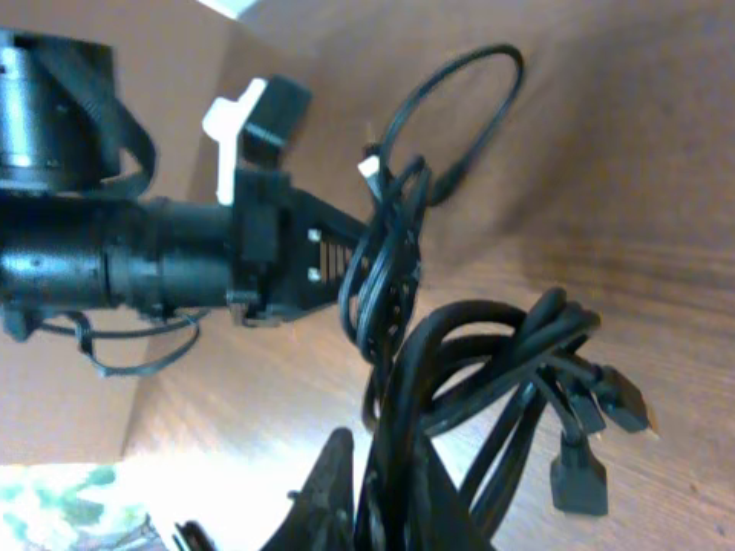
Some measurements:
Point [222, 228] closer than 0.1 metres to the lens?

no

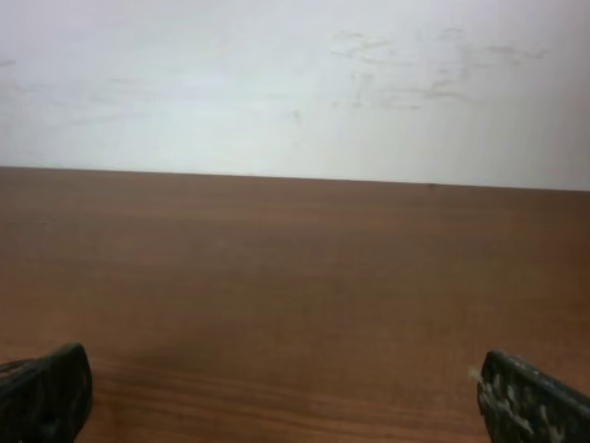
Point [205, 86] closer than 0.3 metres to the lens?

no

